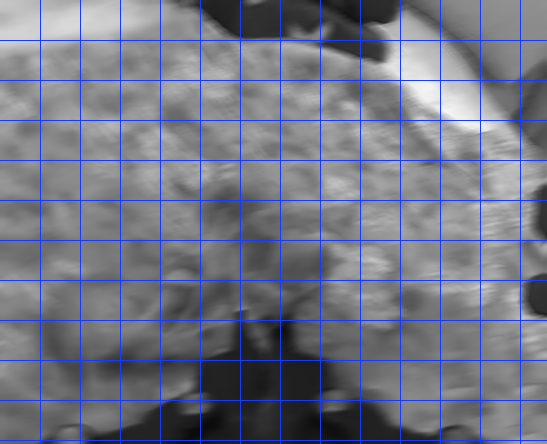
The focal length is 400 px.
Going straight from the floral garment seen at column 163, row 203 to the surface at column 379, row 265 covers 3.9 inches.
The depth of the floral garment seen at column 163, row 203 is 6.7 inches.
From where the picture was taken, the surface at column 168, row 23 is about 10.3 inches away.
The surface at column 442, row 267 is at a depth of 7.3 inches.
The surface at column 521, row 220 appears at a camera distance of 9.1 inches.
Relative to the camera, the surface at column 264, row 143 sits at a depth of 8.3 inches.
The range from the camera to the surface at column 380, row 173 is 8.7 inches.
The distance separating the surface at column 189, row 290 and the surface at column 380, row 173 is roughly 5.1 inches.
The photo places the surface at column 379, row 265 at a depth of 6.9 inches.
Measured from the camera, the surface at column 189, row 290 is 5.7 inches away.
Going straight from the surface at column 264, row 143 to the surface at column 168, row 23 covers 5.4 inches.
